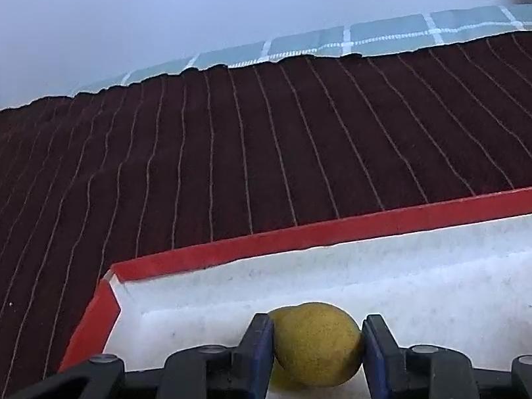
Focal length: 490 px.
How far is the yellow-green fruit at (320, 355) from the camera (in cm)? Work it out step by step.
True size ≈ 2.6 cm
Edges: (312, 301), (325, 387)
Apparent size = √((325 - 312)² + (387 - 301)²) = 87 px
Depth = focal length × true size / apparent size = 490 × 2.6 / 87 = 14.6 cm
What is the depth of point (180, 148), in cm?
37.0
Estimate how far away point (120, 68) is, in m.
0.861
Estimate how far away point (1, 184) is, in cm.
40.1
